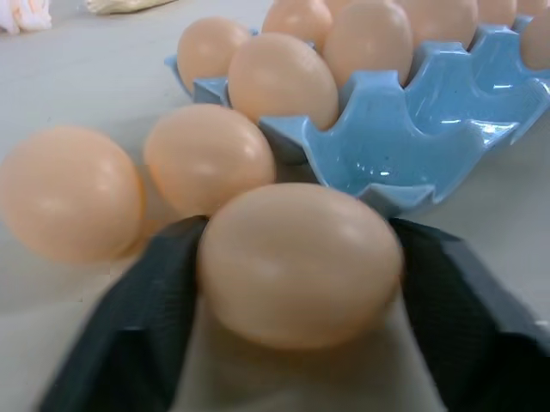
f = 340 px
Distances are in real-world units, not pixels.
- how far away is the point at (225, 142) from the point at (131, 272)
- 5.0 centimeters
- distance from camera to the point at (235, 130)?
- 10.6 centimeters
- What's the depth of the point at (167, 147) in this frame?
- 10.0 centimeters
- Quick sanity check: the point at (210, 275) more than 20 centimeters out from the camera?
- no
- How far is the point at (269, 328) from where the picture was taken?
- 7.1 centimeters
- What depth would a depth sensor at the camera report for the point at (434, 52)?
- 12.3 centimeters
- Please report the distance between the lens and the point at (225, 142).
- 10.3 centimeters
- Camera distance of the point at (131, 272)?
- 6.8 centimeters
